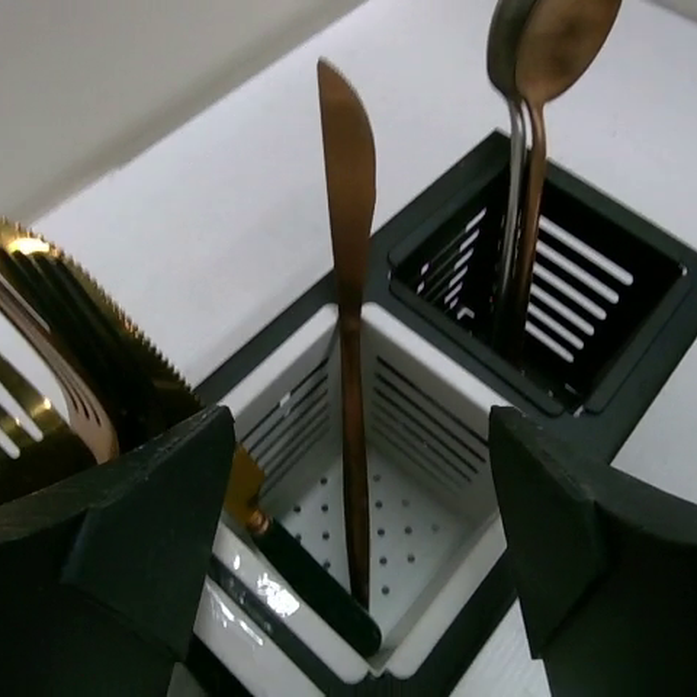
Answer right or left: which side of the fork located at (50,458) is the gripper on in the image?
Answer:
right
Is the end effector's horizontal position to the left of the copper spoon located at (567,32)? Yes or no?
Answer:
Yes
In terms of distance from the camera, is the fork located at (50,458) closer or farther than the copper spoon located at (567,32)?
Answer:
closer
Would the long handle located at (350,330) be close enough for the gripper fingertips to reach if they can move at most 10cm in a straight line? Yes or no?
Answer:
Yes
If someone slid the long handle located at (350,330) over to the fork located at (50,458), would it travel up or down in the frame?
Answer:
down
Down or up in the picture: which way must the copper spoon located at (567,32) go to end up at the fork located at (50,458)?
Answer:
down
